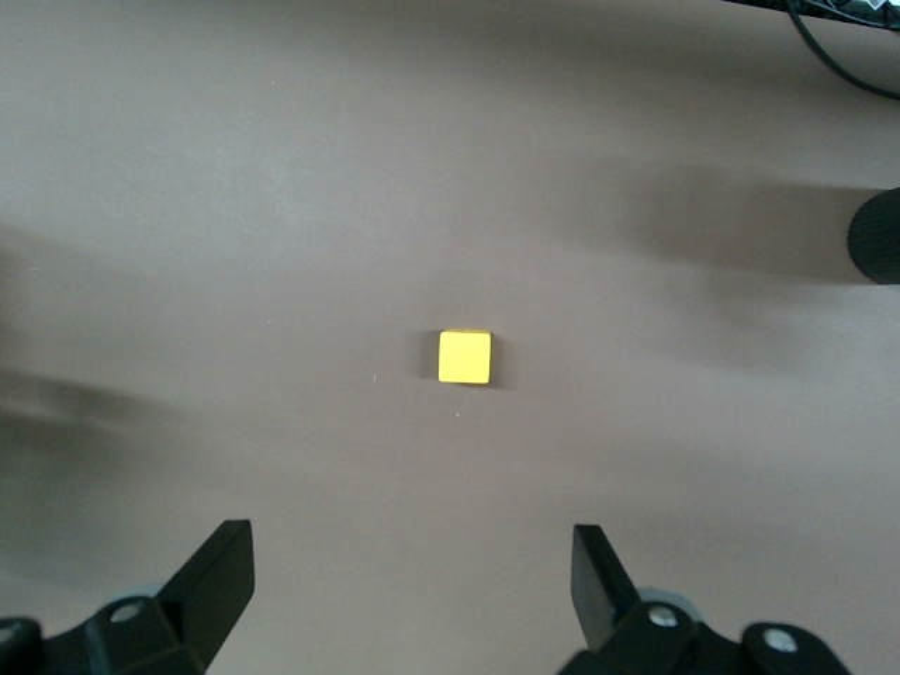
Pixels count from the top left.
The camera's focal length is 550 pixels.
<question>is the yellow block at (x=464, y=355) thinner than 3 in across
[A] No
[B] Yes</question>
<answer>[B]</answer>
